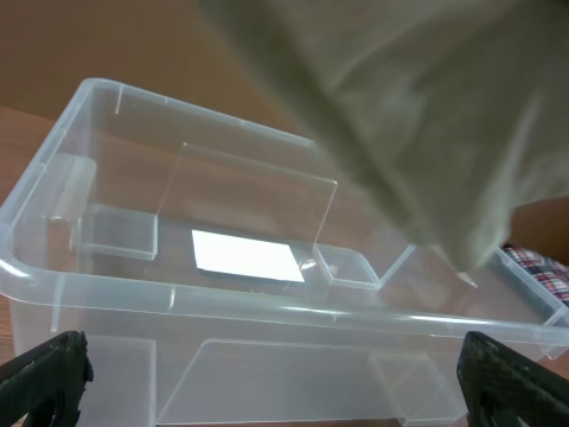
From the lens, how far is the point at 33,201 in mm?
185

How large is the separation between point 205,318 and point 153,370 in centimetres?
4.8

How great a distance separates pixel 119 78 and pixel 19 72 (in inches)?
4.89

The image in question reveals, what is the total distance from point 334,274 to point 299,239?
0.066 m

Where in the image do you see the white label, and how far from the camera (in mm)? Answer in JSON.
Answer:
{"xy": [245, 256], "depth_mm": 425}

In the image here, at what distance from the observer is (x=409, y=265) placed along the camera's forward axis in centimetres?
44.5

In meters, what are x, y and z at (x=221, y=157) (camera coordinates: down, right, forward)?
(-0.060, -0.067, 0.409)

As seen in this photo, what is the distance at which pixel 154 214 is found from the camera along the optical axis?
421 mm

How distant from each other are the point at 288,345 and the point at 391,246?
300 millimetres

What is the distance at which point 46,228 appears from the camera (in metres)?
0.205

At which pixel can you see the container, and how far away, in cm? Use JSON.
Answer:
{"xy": [14, 267], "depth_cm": 14.2}

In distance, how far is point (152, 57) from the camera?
1.682 feet

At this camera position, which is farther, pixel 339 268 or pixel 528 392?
pixel 339 268

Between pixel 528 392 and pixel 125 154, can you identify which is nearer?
pixel 528 392

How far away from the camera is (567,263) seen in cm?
92.3

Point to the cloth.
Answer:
[453, 119]

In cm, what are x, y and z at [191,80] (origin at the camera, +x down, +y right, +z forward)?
(-18.8, -13.1, 53.9)

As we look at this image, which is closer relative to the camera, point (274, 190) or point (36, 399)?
point (36, 399)

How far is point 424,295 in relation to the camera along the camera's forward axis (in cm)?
41.7

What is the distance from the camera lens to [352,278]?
473mm
